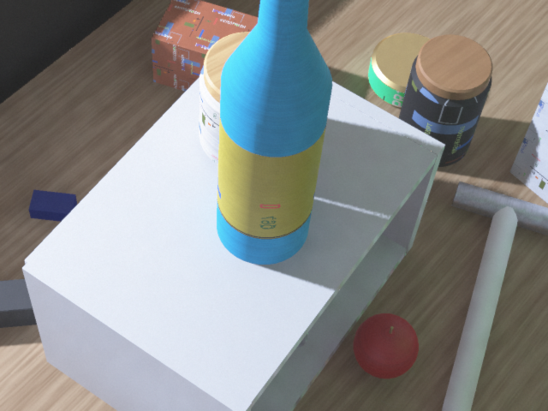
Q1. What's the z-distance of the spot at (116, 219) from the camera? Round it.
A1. 90 centimeters

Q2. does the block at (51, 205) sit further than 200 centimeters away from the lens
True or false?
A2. False

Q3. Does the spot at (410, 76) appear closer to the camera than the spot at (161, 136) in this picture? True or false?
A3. False

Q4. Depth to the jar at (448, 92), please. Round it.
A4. 106 centimeters

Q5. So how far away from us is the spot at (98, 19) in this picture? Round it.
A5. 128 centimeters

